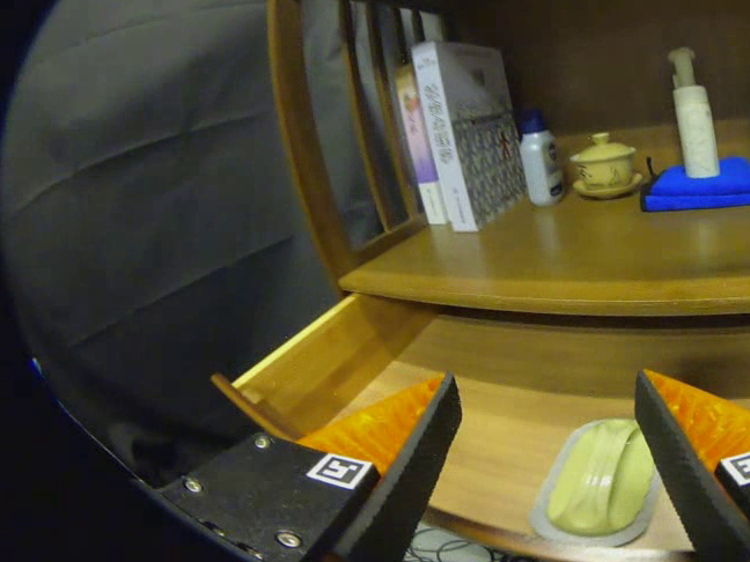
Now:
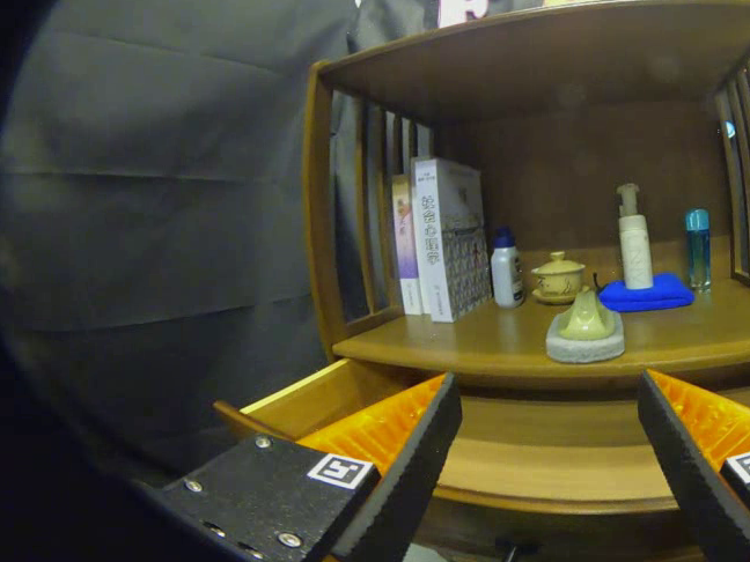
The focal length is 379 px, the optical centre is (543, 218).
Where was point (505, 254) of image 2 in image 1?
[536, 141]
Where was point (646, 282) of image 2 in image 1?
[711, 169]
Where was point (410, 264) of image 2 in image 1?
[426, 165]
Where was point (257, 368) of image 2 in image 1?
[302, 298]
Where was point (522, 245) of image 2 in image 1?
[558, 128]
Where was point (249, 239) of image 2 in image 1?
[277, 170]
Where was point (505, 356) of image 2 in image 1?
[537, 283]
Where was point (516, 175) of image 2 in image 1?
[548, 51]
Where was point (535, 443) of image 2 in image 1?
[572, 387]
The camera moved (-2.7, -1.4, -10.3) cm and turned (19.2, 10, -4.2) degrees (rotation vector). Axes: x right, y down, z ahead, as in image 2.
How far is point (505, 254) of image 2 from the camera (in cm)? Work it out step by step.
Match in image 1: (536, 141)
Lens distortion: too large to triangulate
Depth by eye ≈ 54.7 cm
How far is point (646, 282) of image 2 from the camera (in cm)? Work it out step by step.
Match in image 1: (711, 169)
Lens distortion: too large to triangulate
Depth by eye ≈ 54.5 cm
